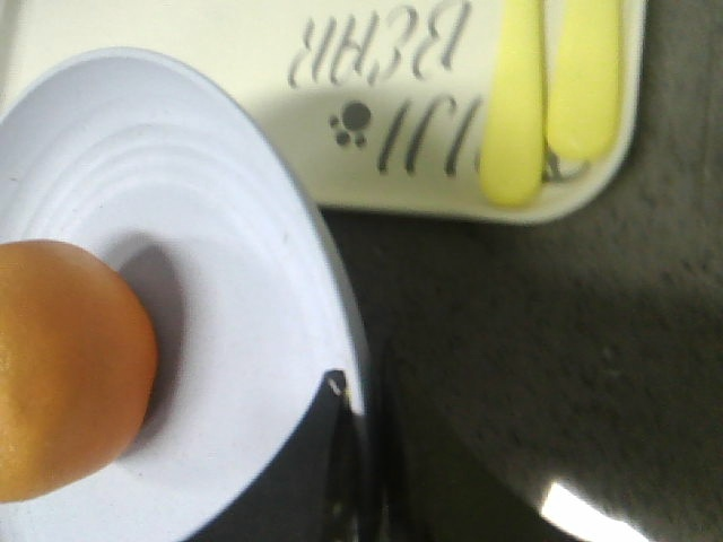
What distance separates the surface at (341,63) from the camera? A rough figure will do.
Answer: ~243 millimetres
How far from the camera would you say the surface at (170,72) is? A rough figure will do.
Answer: ~153 millimetres
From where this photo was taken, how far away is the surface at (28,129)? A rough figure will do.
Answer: ~188 millimetres
